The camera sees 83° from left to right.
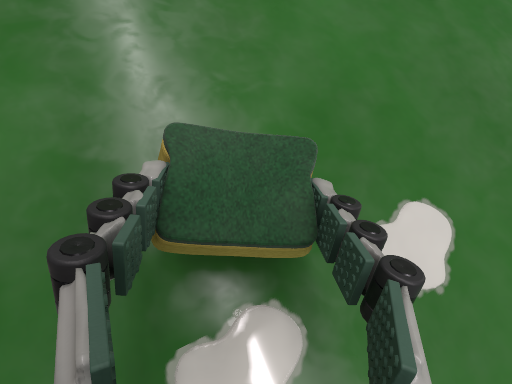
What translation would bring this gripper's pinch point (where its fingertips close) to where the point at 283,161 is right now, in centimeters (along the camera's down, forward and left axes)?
(-2.1, 1.1, -2.3)

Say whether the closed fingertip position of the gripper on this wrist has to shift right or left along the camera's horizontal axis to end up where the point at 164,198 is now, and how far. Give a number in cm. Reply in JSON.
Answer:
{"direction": "left", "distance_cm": 3.5}

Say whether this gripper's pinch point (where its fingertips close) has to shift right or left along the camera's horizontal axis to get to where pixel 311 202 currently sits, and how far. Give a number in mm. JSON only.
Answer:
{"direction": "right", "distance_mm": 36}

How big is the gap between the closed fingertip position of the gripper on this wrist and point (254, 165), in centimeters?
2.2

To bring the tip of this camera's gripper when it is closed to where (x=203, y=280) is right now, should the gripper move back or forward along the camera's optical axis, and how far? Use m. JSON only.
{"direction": "forward", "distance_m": 0.046}

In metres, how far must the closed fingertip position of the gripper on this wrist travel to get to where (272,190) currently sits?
0.018

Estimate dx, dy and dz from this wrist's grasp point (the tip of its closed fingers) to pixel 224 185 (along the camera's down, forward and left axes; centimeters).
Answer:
(-0.8, 0.0, 0.8)

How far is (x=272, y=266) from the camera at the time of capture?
207 millimetres

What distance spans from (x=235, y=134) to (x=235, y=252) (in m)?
0.066

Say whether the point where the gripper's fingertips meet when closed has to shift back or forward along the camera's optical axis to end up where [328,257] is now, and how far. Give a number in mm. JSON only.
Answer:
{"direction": "back", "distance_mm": 20}

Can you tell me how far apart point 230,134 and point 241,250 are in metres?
0.065

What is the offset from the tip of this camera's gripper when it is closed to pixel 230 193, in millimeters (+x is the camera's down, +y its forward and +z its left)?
(-4, 0, 5)

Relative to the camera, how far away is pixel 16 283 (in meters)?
0.175

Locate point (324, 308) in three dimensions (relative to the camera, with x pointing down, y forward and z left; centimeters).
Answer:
(8.1, 20.2, -4.8)

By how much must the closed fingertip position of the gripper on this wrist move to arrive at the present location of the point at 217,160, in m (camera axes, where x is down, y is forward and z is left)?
(-0.021, 0.005, 0.013)

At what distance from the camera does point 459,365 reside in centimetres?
20.4

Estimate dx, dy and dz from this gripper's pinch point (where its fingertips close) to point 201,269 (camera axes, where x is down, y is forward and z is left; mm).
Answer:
(48, 48, 29)

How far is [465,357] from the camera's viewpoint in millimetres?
207

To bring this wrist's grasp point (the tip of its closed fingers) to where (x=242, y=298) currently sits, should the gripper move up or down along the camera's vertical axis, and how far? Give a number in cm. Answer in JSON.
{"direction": "down", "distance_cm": 6.7}

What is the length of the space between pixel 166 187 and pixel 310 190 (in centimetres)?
7.2
